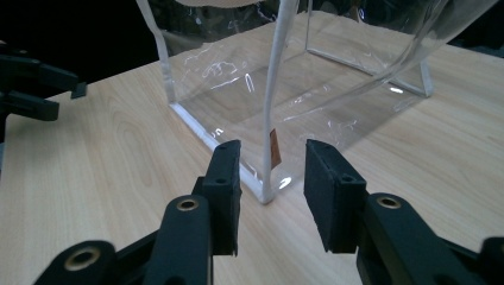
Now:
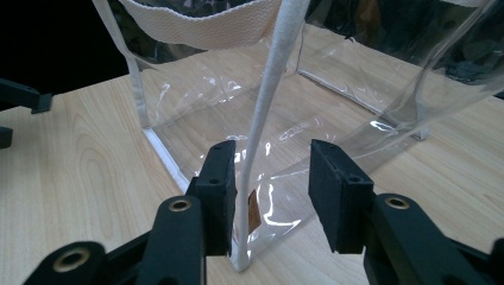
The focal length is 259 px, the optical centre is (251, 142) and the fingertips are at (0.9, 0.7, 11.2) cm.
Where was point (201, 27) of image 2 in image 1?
out of view
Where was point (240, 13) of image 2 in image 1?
out of view
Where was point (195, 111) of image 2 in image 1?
[215, 86]
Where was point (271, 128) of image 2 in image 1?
[284, 96]
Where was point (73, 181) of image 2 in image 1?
[113, 146]
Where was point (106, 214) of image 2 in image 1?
[144, 169]
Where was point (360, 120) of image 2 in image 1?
[367, 84]
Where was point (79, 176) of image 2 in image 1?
[117, 142]
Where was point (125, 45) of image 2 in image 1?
[155, 23]
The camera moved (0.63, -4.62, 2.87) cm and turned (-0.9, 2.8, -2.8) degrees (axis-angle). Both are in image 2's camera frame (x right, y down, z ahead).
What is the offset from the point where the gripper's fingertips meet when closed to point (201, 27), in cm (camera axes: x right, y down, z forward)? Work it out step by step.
In image 1: out of view, so can't triangulate
Depth by eye ≈ 14.6 cm
Right of the camera = (x − centre x) × depth / focal length = (201 − 251) × 14.6 / 259 = -2.8 cm
Down from the camera = (y − centre y) × depth / focal length = (27 − 142) × 14.6 / 259 = -6.5 cm
Offset = (right, down, depth) − fingertips = (-2.8, -6.5, 14.6) − (0.9, 0.7, 11.2) = (-3.7, -7.2, 3.4) cm
If I closed now, would that point be between the fingertips? no
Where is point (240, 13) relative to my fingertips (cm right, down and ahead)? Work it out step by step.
In image 1: out of view, so can't triangulate
Depth by eye ≈ 14.2 cm
Right of the camera = (x − centre x) × depth / focal length = (240 − 251) × 14.2 / 259 = -0.6 cm
Down from the camera = (y − centre y) × depth / focal length = (13 − 142) × 14.2 / 259 = -7.1 cm
Offset = (right, down, depth) − fingertips = (-0.6, -7.1, 14.2) − (0.9, 0.7, 11.2) = (-1.5, -7.8, 3.0) cm
If I closed now, would that point be between the fingertips? no
